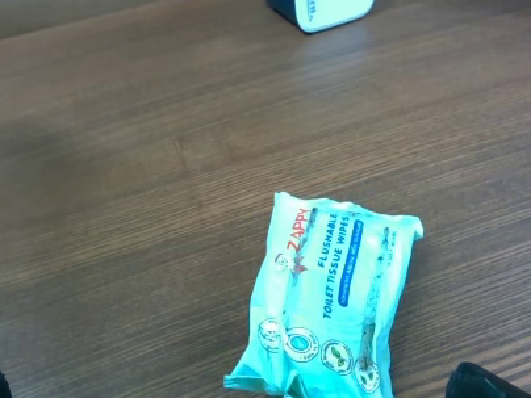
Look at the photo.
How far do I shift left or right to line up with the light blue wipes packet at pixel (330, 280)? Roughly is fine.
Right by 4cm

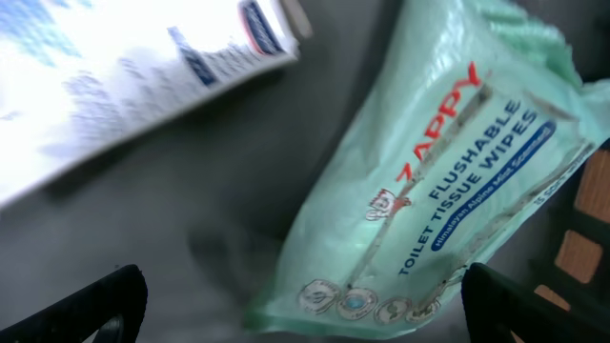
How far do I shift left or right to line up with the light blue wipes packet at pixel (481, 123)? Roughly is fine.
Right by 5cm

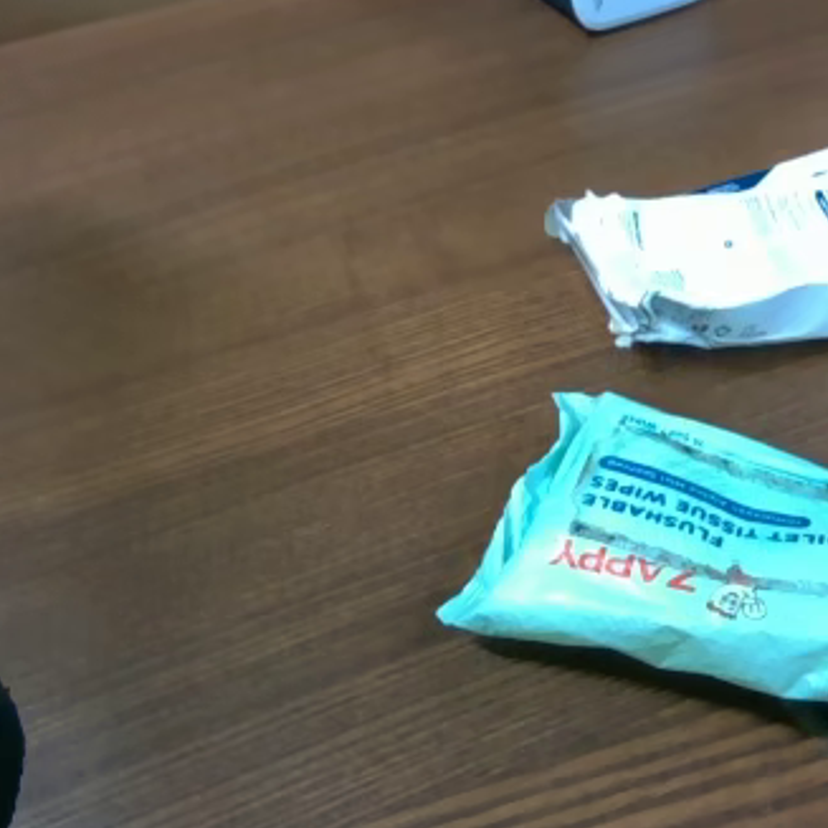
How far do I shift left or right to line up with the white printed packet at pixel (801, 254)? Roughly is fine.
Right by 11cm

